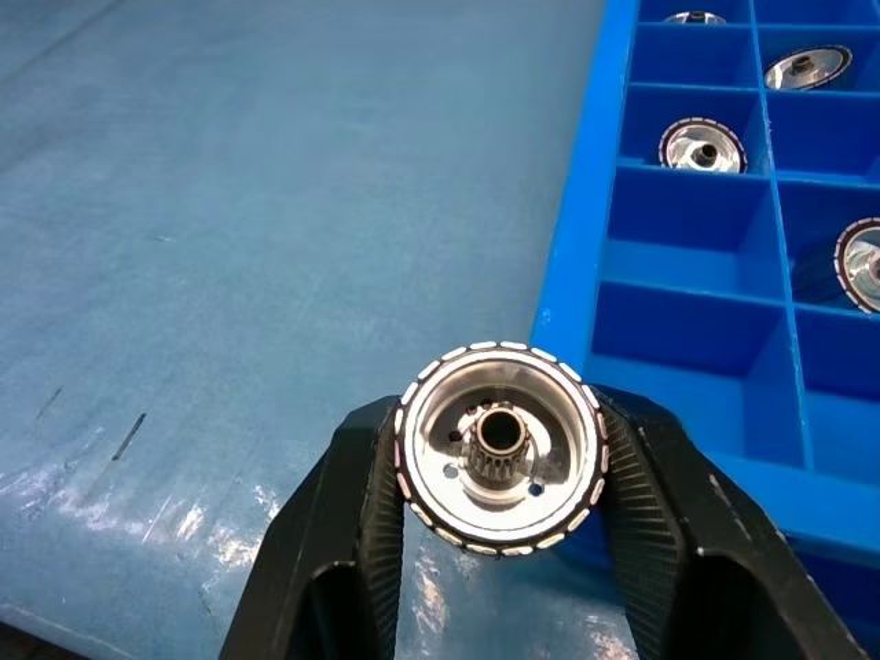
1. Given the shiny toothed metal roller, is the blue tray at (747, 391) left or right of it in the image?
Right
2. Seen from the camera, does the shiny toothed metal roller appear closer or farther than the blue tray at (747, 391)?
Closer
3. From this view, does the shiny toothed metal roller appear wider than 2 cm? (Y/N)
Y
